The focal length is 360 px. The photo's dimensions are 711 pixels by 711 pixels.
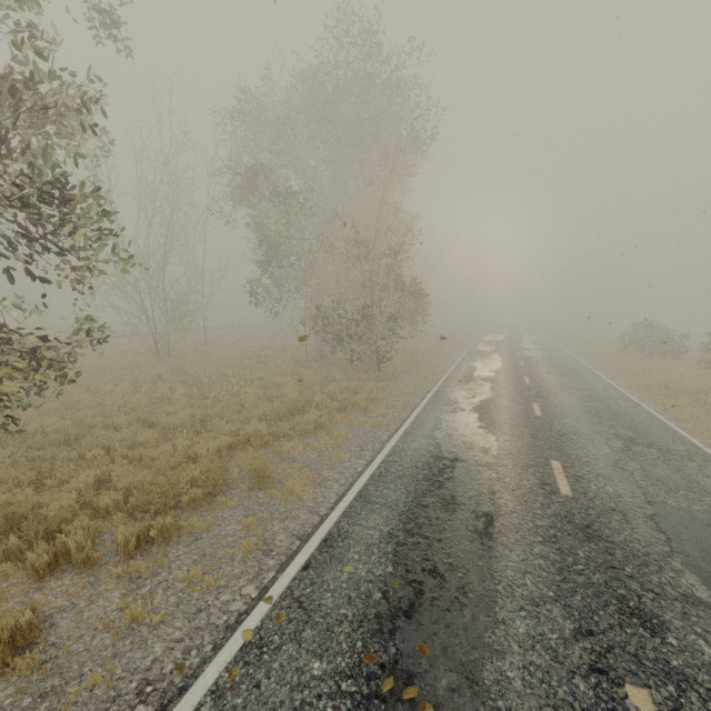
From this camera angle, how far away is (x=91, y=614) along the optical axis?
4141 mm

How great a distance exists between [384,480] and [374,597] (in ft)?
9.46

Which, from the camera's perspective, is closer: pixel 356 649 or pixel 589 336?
pixel 356 649

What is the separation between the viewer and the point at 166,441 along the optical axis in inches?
374

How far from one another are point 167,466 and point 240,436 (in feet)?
6.37

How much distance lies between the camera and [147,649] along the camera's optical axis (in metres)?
3.74

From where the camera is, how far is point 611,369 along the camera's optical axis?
68.3 feet

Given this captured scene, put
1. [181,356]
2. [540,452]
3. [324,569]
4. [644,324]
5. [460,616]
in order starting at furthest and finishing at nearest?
[644,324]
[181,356]
[540,452]
[324,569]
[460,616]

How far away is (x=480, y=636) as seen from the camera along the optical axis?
3625 millimetres

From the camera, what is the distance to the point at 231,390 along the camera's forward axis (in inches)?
536

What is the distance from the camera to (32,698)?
3.27 m

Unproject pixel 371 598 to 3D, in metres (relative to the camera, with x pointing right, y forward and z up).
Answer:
(0.19, 4.14, -2.82)

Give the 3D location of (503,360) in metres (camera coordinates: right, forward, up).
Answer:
(9.14, 21.91, -0.31)

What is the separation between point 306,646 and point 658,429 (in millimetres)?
11169

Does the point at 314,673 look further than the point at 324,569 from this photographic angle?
No

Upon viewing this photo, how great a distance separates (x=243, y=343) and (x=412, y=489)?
23.8 m

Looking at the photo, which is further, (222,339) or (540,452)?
(222,339)

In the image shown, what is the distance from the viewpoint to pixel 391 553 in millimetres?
4879

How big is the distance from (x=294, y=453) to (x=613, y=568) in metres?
6.23

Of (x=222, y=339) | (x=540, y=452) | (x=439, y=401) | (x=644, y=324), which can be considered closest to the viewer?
(x=540, y=452)

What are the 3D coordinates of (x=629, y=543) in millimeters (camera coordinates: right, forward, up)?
(3888, 5047, -2673)

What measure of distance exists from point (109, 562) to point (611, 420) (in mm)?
12506
